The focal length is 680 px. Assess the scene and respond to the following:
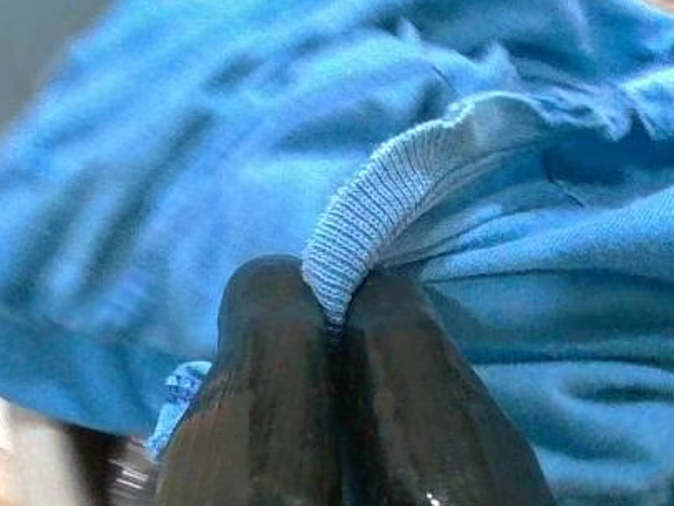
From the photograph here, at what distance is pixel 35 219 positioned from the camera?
0.502 feet

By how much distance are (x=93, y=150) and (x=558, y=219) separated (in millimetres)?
105

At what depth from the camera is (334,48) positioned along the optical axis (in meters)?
0.15

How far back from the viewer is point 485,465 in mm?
61

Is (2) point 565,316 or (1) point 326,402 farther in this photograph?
(2) point 565,316

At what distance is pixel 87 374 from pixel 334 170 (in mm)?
86

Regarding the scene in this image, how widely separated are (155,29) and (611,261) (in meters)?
0.14

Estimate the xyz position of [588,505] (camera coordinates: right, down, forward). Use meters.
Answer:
(0.037, 0.038, 0.104)

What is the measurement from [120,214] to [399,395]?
0.335 ft

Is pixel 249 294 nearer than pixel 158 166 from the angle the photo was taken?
Yes

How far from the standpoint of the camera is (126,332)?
150 mm

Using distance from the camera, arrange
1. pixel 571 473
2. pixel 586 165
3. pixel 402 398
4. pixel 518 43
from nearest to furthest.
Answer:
pixel 402 398 < pixel 571 473 < pixel 586 165 < pixel 518 43

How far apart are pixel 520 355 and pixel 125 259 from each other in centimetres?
8.8

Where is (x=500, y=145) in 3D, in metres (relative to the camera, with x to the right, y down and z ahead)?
(0.027, -0.018, 0.116)

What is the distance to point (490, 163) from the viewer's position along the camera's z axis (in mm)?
115

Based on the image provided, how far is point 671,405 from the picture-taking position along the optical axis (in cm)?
10.6

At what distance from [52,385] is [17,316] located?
2.1 cm

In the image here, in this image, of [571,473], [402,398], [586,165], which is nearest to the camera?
[402,398]

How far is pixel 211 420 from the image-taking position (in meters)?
0.06

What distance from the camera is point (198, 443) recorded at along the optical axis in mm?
61

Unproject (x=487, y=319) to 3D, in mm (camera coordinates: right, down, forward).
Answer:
(23, 10, 107)

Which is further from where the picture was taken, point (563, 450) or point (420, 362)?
point (563, 450)

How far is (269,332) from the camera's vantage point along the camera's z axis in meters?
0.07
